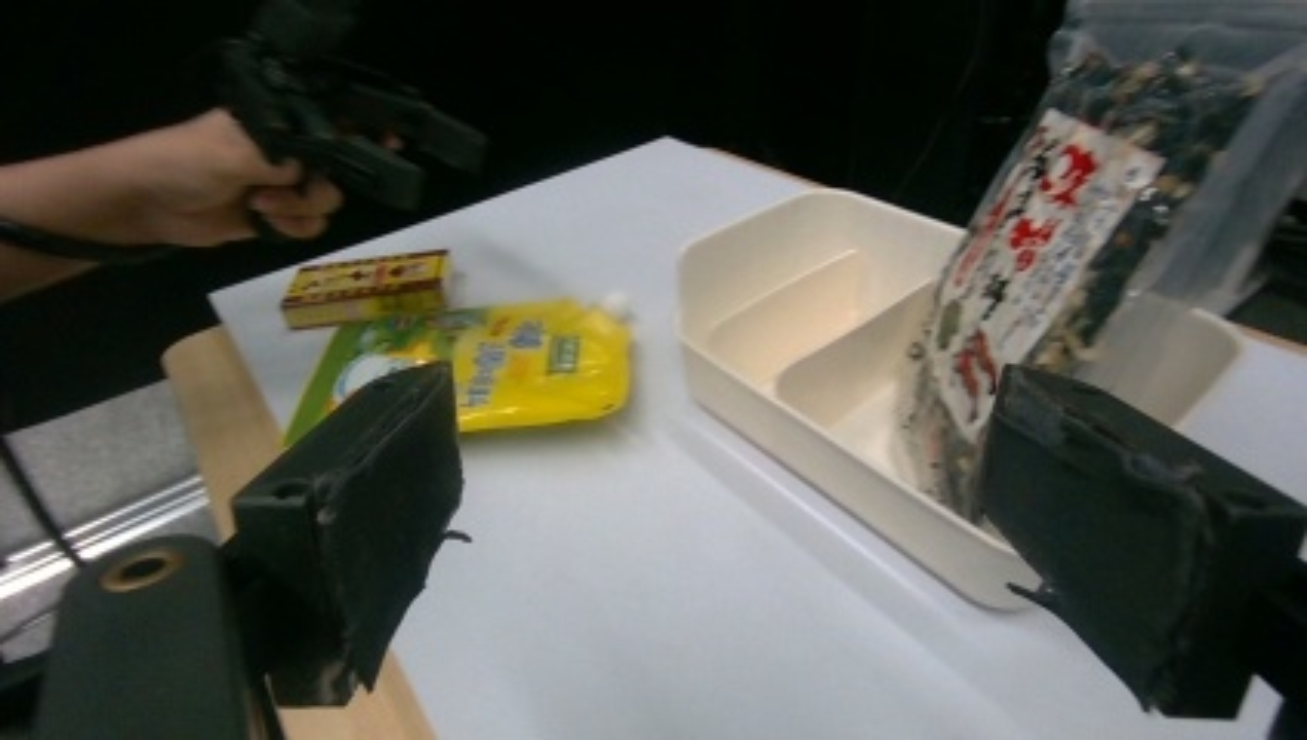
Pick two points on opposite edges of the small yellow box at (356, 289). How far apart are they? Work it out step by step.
Actual size ~ 12.5 cm
Endpoints: (280, 299), (445, 279)
Apparent size = sqrt((445 - 280)**2 + (299 - 279)**2) = 166 px
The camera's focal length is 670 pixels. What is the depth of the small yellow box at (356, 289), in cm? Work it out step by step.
Depth = focal length * actual size / apparent size = 670 * 12.5 / 166 = 50.5 cm
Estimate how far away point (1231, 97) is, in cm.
19.0
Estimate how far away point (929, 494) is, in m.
0.302
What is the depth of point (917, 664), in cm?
27.0
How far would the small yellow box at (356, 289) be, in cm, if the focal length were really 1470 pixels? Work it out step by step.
Depth = focal length * actual size / apparent size = 1470 * 12.5 / 166 = 110.7 cm
